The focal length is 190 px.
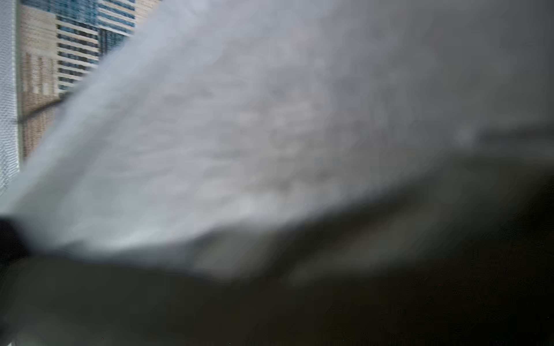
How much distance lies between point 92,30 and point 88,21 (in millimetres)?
14

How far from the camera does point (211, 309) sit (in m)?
0.067

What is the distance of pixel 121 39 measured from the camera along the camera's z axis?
416mm

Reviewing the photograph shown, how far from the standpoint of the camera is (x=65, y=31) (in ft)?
1.238

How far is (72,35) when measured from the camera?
1.255 feet

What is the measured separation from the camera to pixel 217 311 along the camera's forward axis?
2.62 inches

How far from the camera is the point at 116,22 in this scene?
0.409 meters

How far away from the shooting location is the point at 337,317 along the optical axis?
60mm

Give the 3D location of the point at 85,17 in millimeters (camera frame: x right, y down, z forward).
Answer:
(-377, -288, 387)

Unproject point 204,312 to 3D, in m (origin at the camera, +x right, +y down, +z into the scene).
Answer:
(-0.024, 0.045, 0.067)

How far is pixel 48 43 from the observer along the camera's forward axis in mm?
370

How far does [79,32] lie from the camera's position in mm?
387

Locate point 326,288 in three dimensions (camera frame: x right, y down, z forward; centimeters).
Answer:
(1.8, 3.7, 6.5)
